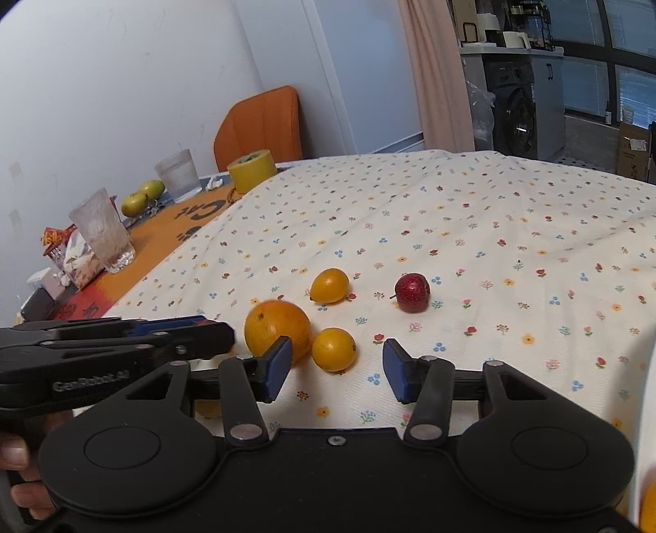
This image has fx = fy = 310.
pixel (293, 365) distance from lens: 18.6cm
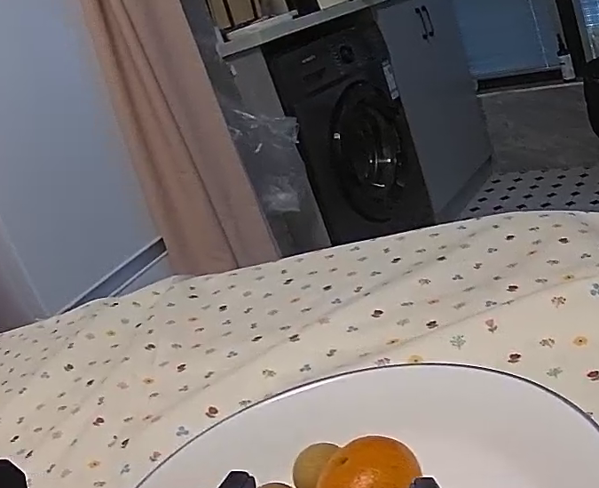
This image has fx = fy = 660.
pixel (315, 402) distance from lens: 29.8cm
